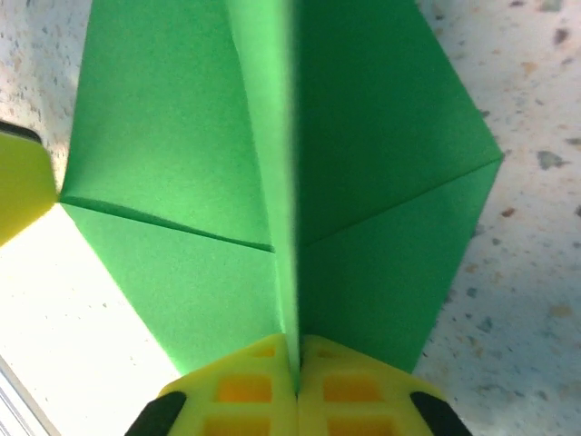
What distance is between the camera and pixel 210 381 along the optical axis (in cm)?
6.6

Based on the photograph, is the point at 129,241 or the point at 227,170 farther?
the point at 129,241

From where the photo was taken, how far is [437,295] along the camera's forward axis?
3.15 inches

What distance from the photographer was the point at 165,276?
11.9 centimetres

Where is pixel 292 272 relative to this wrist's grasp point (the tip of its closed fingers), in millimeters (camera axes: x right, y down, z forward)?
(-1, -21, 1)

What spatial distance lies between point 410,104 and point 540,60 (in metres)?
0.023

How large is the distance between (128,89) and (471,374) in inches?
4.79

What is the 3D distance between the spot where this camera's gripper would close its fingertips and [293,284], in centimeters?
1.8

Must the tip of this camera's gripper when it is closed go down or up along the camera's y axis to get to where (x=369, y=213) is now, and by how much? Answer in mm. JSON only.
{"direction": "up", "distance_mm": 37}

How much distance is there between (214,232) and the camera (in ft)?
0.345

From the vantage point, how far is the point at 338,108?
0.260 ft

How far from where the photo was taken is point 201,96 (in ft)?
0.318

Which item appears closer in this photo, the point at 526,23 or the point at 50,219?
the point at 526,23

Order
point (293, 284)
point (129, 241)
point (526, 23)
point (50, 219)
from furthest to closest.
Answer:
1. point (50, 219)
2. point (129, 241)
3. point (293, 284)
4. point (526, 23)

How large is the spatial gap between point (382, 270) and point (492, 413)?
41 millimetres

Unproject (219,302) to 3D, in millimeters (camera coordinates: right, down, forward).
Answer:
(-23, 25, 111)

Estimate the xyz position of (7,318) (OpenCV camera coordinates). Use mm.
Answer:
(-152, 52, 188)

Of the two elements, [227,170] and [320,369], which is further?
[227,170]

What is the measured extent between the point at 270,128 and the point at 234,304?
2.11 inches

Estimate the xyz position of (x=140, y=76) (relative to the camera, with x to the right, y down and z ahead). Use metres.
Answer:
(-0.045, -0.043, 0.105)

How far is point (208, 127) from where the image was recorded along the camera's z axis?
0.323 feet

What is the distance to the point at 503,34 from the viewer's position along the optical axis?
65mm

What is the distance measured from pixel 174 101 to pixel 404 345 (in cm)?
9.0

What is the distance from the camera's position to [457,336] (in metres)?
0.080

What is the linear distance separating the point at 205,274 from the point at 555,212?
3.55 inches

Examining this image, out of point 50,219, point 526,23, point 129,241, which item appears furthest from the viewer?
point 50,219

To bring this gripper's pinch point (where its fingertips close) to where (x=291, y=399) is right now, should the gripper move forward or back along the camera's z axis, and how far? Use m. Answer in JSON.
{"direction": "back", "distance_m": 0.032}
